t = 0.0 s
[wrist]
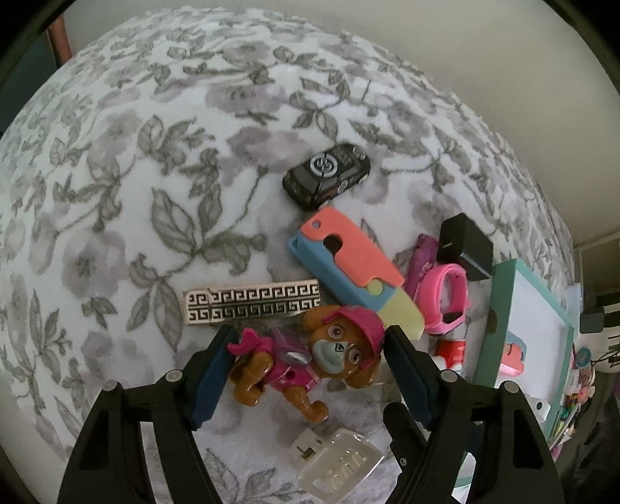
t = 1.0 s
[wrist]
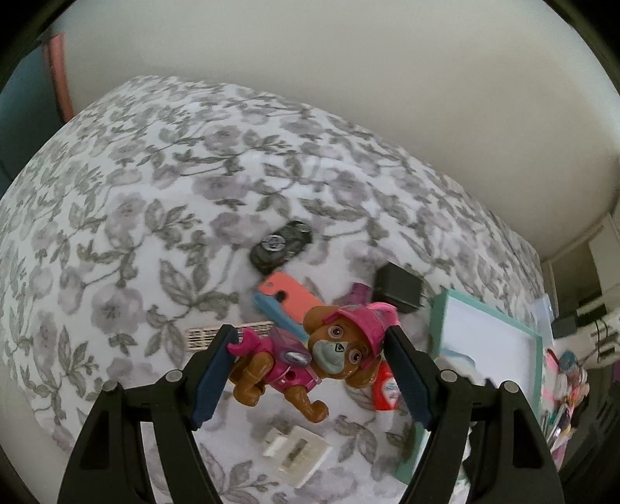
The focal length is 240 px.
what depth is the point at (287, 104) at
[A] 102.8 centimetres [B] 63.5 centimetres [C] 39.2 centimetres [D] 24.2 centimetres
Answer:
[C]
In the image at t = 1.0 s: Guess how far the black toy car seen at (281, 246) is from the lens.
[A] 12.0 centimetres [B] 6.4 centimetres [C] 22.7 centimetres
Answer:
[C]
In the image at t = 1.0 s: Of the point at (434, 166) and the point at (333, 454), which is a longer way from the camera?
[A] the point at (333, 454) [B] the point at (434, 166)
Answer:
[B]
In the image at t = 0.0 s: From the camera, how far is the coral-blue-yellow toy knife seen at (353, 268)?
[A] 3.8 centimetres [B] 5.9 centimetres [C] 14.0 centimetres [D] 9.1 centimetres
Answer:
[C]
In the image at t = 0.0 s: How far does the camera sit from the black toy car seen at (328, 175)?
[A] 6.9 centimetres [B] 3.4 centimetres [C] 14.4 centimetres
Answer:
[C]
